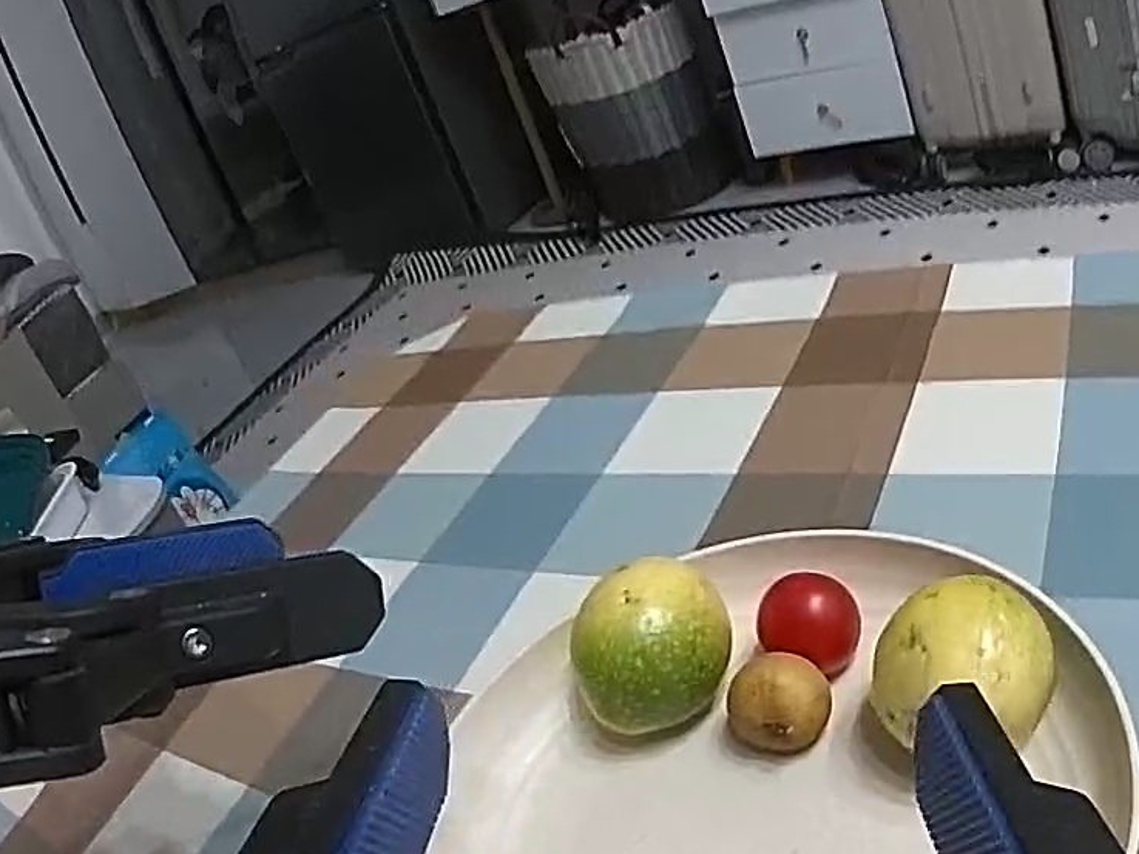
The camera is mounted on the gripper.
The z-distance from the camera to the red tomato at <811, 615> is 26.9 cm.
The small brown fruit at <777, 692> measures 2.8 cm across.
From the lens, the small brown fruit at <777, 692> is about 25.1 cm away.
